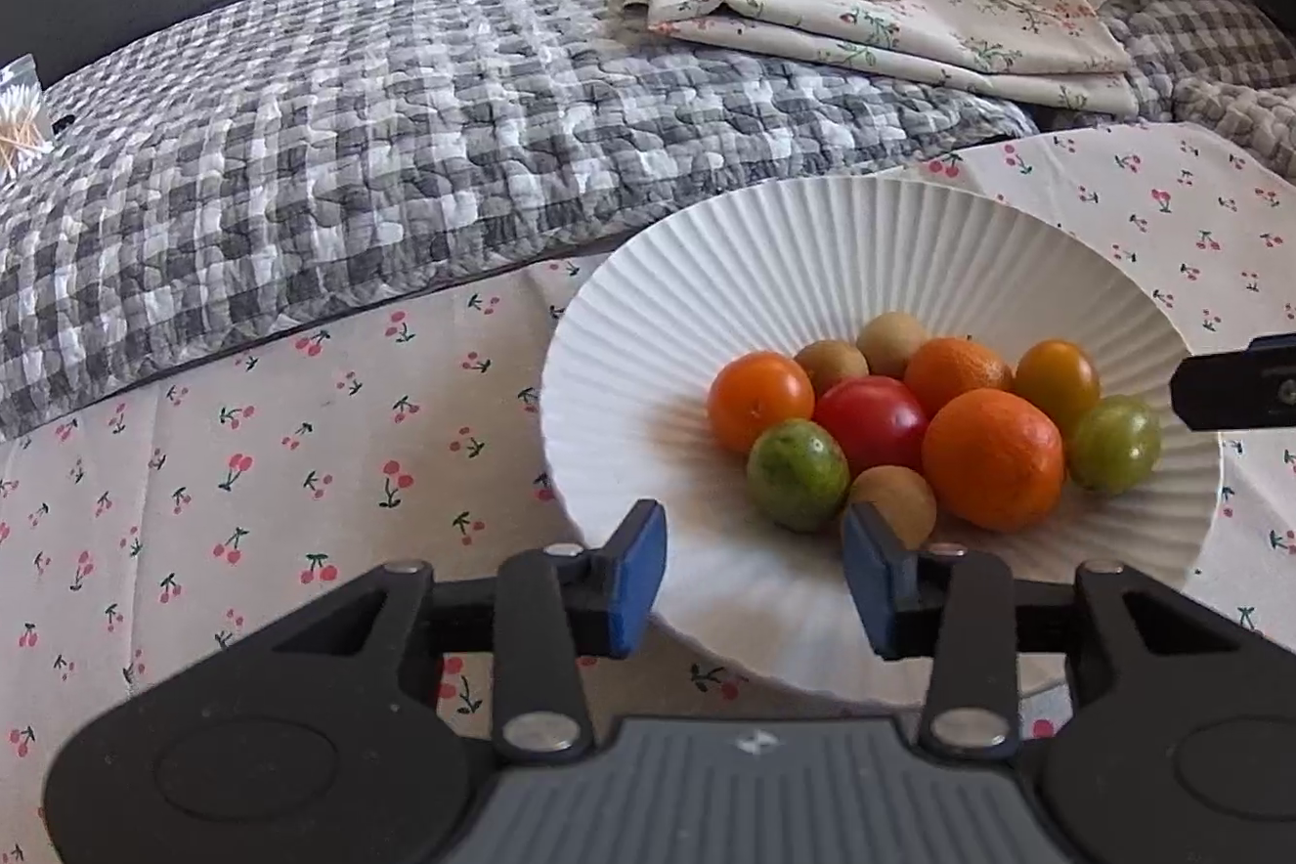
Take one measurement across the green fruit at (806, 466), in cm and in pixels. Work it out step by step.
True span: about 2.9 cm
Endpoints: (760, 513), (834, 439)
Apparent span = sqrt((834 - 760)^2 + (513 - 439)^2) = 105 px
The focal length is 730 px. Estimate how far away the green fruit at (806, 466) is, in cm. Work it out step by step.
Distance from the camera = focal length * true span / apparent span = 730 * 2.9 / 105 = 20.2 cm
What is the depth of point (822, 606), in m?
0.177
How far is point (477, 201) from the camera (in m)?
0.305
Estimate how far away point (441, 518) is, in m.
0.220
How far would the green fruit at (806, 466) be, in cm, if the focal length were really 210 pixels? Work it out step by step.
Distance from the camera = focal length * true span / apparent span = 210 * 2.9 / 105 = 5.8 cm
